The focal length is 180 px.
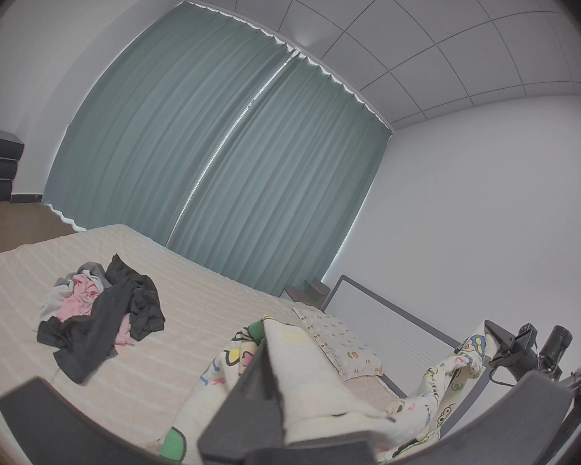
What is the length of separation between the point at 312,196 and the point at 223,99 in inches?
52.05

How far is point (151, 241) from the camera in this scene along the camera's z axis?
112.1cm

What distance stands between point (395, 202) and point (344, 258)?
79.4cm

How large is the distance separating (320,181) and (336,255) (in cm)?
85.4

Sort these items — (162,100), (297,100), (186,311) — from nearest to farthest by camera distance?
(186,311) < (162,100) < (297,100)

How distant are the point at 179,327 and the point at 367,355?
1.05 meters

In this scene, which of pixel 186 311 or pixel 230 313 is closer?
pixel 186 311

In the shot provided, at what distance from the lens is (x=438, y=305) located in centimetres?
86.7

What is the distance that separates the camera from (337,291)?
169.4cm

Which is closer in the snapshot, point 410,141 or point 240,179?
point 240,179

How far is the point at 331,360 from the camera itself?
84.7 cm

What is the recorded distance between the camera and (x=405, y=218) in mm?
1425

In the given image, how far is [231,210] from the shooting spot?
1595 mm

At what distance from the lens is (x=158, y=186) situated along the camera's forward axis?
133.5 centimetres

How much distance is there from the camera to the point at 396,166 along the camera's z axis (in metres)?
1.81

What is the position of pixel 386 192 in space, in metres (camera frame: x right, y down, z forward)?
(1.040, -0.440, 1.792)

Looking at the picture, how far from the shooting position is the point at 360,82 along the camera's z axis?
1.66 m

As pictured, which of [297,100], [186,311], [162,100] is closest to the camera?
[186,311]

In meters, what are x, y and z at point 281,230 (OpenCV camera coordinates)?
(-0.092, -0.025, 1.794)

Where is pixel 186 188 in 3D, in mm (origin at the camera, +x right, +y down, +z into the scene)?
(-925, -399, 1429)

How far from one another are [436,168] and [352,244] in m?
1.14

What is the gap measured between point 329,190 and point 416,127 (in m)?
1.43

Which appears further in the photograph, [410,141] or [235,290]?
[410,141]
